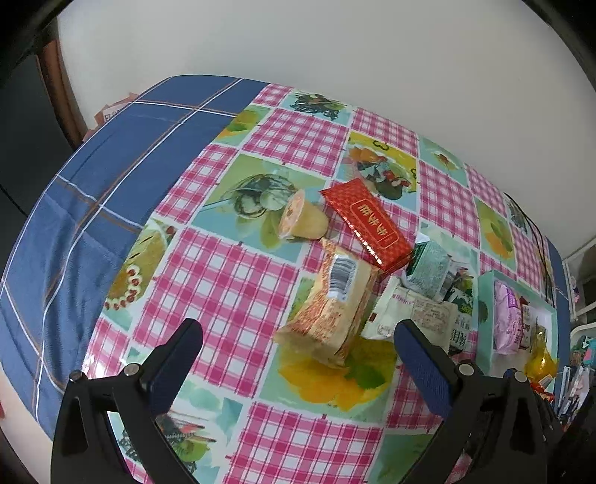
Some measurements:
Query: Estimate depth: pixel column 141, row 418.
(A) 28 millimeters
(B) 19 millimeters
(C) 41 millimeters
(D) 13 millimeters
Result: C
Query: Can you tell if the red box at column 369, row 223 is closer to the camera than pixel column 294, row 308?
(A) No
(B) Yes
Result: A
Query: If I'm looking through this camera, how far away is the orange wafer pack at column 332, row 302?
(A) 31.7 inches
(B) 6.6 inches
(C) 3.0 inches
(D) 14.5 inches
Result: B
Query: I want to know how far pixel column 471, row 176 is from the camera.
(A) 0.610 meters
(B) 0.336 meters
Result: B
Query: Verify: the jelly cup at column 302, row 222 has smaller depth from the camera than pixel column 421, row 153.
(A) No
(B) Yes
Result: B
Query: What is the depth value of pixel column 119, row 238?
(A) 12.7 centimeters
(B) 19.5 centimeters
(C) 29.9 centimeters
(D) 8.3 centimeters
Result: B
